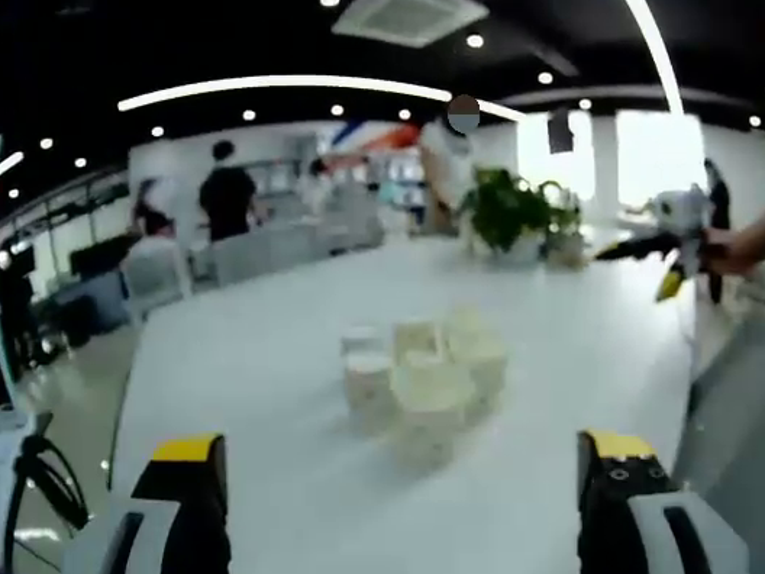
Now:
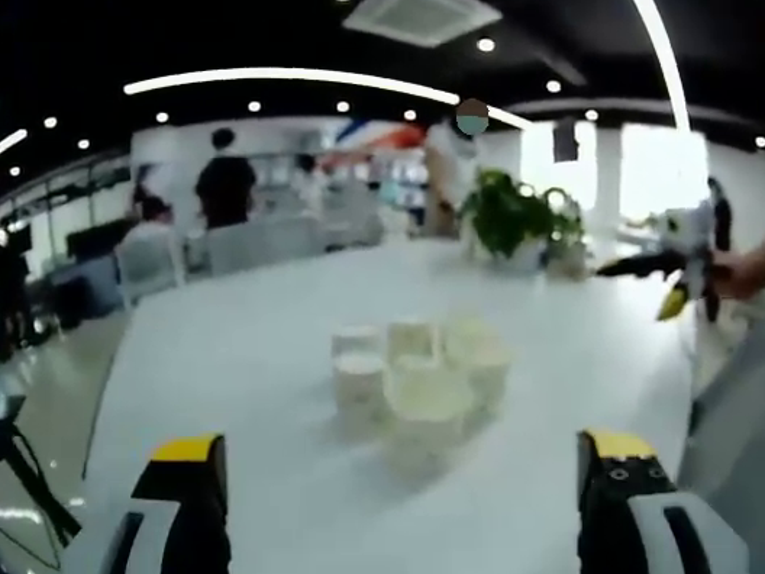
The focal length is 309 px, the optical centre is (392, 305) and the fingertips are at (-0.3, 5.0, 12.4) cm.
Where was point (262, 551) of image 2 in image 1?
[267, 550]
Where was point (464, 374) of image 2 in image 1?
[466, 368]
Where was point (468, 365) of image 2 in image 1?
[470, 359]
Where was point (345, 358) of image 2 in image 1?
[352, 359]
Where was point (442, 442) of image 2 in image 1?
[448, 430]
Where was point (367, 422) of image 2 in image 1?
[375, 417]
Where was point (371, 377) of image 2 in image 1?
[378, 375]
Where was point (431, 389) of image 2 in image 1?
[435, 383]
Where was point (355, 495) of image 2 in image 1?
[362, 490]
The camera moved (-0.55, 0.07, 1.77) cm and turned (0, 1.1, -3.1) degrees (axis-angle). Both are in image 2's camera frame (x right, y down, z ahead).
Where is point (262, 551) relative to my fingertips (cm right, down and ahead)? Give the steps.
Match in image 1: (267, 550)
Lens distortion: too large to triangulate
Depth ~ 17.5 cm
Right of the camera ~ -10.6 cm
Down from the camera ~ 20.1 cm
From the fingertips = (right, down, depth) - fingertips = (-10.6, 20.1, 17.5) - (-0.3, 5.0, 12.4) = (-10.3, 15.1, 5.1) cm
Would the fingertips close on that exact spot? no
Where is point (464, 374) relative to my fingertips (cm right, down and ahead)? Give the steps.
Match in image 1: (466, 368)
Lens distortion: small
Corrected for the turn = (466, 368) rotated by (0, -1.1, 3.1) degrees = (456, 371)
Disparity in x = 456 - 464 = -8 px, too small to triangulate
Depth ~ 29.7 cm
Right of the camera ~ 7.2 cm
Down from the camera ~ 6.9 cm
From the fingertips = (right, down, depth) - fingertips = (7.2, 6.9, 29.7) - (-0.3, 5.0, 12.4) = (7.5, 1.9, 17.3) cm
Would the fingertips close on that exact spot? no
